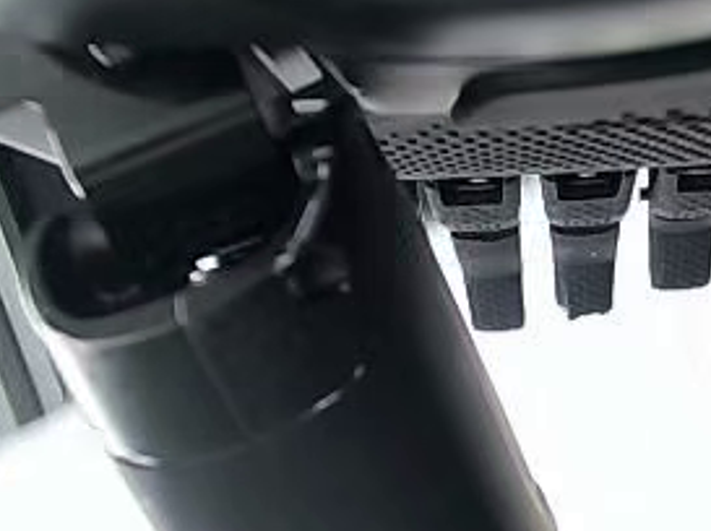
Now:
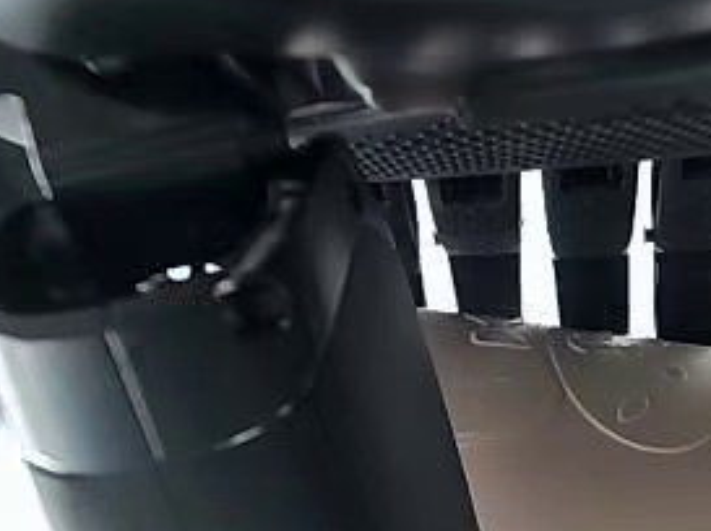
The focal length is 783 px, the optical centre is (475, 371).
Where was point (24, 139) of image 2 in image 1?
on the gripper
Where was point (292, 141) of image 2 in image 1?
on the gripper
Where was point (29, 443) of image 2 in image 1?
on the gripper
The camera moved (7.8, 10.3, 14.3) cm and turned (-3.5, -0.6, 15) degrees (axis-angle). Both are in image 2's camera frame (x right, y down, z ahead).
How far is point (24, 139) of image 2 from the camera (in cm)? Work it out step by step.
Same point in image 1: it moves with the camera, so can't triangulate
Estimated depth ≈ 5.7 cm
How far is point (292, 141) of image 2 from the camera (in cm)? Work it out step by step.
Same point in image 1: it moves with the camera, so can't triangulate
Estimated depth ≈ 5.9 cm
